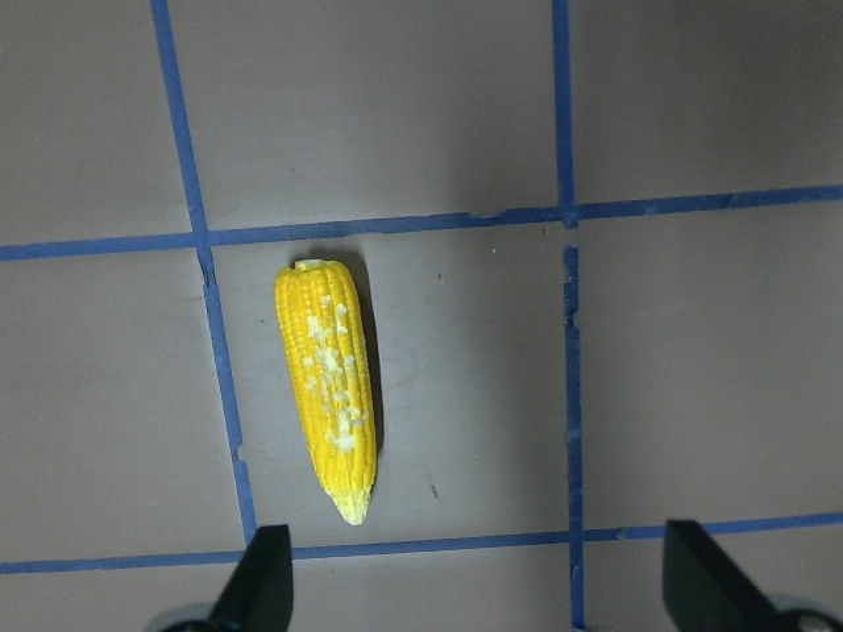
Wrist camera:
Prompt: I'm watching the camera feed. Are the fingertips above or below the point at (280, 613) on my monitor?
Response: The fingertips appear above the point at (280, 613) in the 2D image.

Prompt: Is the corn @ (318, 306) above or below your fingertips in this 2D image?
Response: The corn @ (318, 306) appears above the fingertips in the 2D image.

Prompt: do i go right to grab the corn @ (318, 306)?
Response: no

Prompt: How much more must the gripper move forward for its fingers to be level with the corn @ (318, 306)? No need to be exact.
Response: Still 8in.

